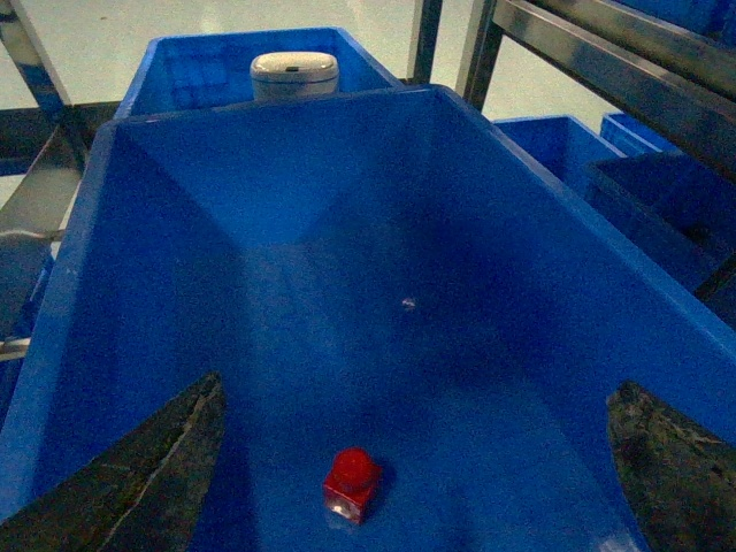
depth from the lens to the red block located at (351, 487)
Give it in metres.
0.298
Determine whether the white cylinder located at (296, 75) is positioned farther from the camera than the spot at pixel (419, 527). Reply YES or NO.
YES
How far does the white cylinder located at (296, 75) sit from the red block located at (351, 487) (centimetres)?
59.3
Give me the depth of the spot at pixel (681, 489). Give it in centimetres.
7.8
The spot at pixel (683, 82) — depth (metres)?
0.499
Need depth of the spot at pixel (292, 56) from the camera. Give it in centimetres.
72.8
